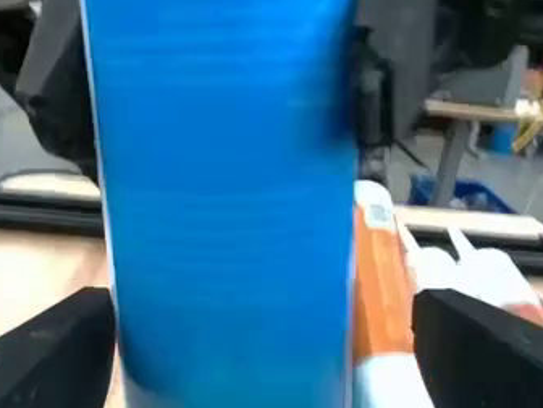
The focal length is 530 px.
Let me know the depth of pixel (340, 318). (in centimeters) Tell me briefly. 9.5 centimeters.
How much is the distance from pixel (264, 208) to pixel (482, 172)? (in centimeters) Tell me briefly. ~366.6 centimeters
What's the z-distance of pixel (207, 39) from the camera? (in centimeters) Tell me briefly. 7.2 centimeters, roughly.
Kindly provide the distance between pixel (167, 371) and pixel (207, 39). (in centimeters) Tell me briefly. Somewhere around 5.5 centimeters.
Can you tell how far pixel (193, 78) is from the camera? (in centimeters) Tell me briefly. Approximately 7.4 centimeters.
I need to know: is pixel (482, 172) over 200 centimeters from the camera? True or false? True.
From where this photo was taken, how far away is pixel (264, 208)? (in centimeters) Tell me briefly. About 8.2 centimeters from the camera.
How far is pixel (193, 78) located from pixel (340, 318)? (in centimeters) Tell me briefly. Roughly 4.9 centimeters in a straight line.
